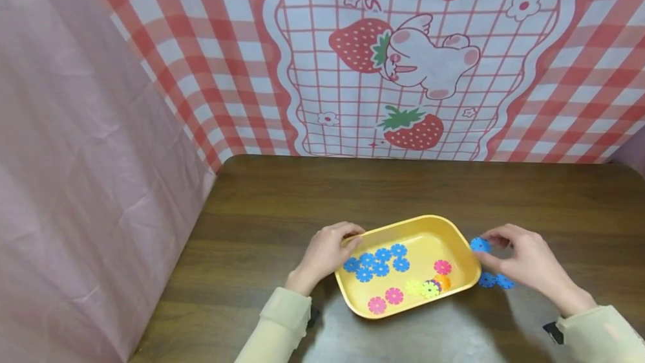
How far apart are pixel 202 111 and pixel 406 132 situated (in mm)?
451

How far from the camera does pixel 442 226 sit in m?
0.609

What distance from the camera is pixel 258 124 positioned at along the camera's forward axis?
747mm

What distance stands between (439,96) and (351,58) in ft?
0.606

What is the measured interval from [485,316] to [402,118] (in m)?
0.441

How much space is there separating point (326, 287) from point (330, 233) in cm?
13.4

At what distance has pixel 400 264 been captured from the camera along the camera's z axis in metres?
0.593

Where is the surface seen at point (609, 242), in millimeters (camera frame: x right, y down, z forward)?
(570, 133, 583)

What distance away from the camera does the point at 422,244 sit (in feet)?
1.999

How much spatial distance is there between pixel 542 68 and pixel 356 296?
1.822 ft

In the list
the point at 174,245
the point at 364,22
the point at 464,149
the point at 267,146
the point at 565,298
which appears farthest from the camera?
the point at 267,146

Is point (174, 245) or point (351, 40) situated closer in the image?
point (351, 40)

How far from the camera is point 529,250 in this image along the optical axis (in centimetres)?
42.2

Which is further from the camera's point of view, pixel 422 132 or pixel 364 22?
pixel 422 132

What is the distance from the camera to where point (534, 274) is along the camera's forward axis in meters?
0.405

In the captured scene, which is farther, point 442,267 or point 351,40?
point 442,267

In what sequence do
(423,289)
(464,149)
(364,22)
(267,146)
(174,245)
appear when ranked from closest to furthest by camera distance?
(364,22), (423,289), (174,245), (464,149), (267,146)

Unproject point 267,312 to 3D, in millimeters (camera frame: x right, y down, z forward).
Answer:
(-79, 212, 457)

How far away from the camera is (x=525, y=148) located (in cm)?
70.0

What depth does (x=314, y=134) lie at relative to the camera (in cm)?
74.7

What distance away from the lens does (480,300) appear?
0.537 m

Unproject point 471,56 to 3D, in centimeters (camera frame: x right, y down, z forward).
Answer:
(24.8, -23.0, 51.4)

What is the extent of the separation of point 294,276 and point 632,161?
0.814 meters
